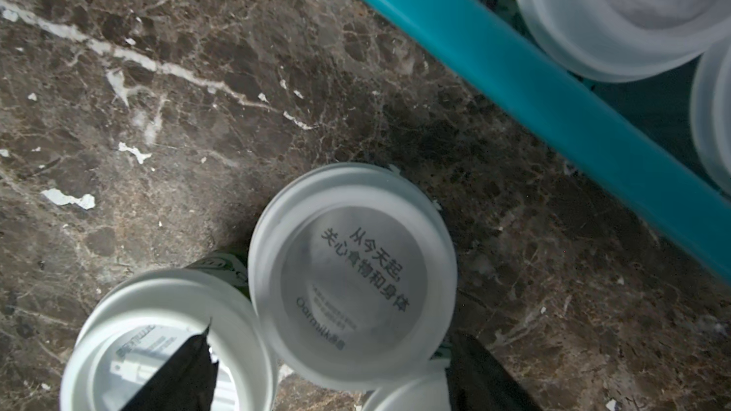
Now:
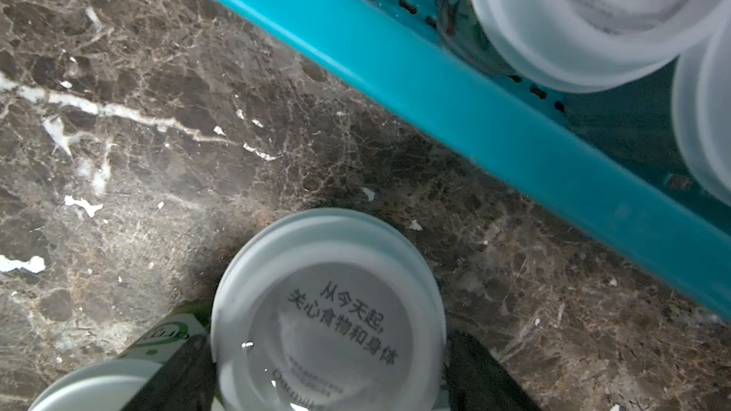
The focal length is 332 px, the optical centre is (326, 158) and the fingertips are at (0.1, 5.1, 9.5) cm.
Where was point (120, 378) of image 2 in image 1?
[176, 281]
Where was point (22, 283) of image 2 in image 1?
[73, 217]
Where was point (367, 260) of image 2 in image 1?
[395, 210]
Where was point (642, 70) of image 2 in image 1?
[667, 64]
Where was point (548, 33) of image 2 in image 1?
[582, 22]
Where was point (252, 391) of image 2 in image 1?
[281, 311]
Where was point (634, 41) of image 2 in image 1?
[662, 34]
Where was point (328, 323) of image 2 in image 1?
[352, 263]
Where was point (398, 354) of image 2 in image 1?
[409, 303]
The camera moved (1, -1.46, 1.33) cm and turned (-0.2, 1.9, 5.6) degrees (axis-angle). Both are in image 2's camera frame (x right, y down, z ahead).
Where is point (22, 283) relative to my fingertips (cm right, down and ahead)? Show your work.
Same point in image 1: (73, 217)
Lens distortion: small
Without the rotation = (73, 217) rotated by (0.2, -1.9, -5.6) degrees = (63, 243)
Shift in x = 63 - 22 = 41 px
Pixels from centre = 63 - 326 = -263 px
Depth = (focal length × move right - pixels from centre × move ahead) / shift = (332 × 1 - (-263) × 1.33) / 41 = (332 - (-349.79)) / 41 = 681.79 / 41 = 16.6 cm
Right of the camera ≈ -15.3 cm
Down from the camera ≈ 5.9 cm
Offset = (right, down, depth) - fingertips = (-15.3, 5.9, 16.6) - (0.1, 5.1, 9.5) = (-15.4, 0.8, 7.1) cm
Between the fingers? no
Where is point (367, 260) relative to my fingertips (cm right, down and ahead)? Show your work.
Same point in image 1: (395, 210)
Lens distortion: small
Without the rotation = (395, 210) rotated by (0.2, -1.9, -5.6) degrees = (388, 202)
Shift in y = 202 - 260 = -58 px
Pixels from centre = 202 - 158 = 44 px
Depth = (focal length × move down - pixels from centre × move ahead) / shift = (332 × (-1.46) - 44 × 1.33) / (-58) = (-484.72 - 58.52) / (-58) = -543.24 / (-58) = 9.4 cm
Right of the camera ≈ 1.2 cm
Down from the camera ≈ 2.7 cm
Offset = (right, down, depth) - fingertips = (1.2, 2.7, 9.4) - (0.1, 5.1, 9.5) = (1.1, -2.4, -0.1) cm
Between the fingers? no
